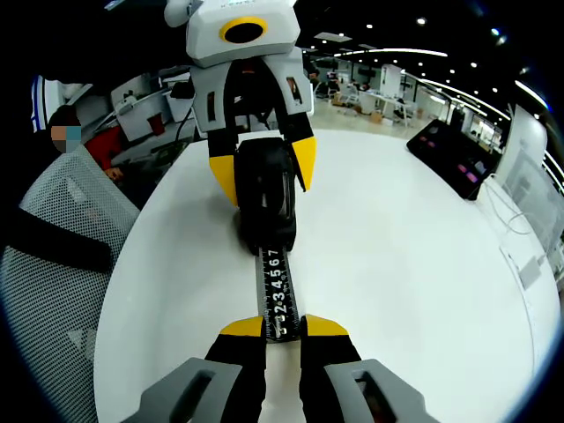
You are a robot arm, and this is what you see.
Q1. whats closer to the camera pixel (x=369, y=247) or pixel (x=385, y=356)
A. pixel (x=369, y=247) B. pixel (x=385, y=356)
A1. B. pixel (x=385, y=356)

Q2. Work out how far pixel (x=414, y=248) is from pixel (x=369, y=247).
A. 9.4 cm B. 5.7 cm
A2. B. 5.7 cm

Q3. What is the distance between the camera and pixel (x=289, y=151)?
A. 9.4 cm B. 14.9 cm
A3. B. 14.9 cm

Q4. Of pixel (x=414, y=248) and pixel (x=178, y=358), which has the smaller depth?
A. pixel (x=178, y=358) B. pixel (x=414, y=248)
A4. A. pixel (x=178, y=358)

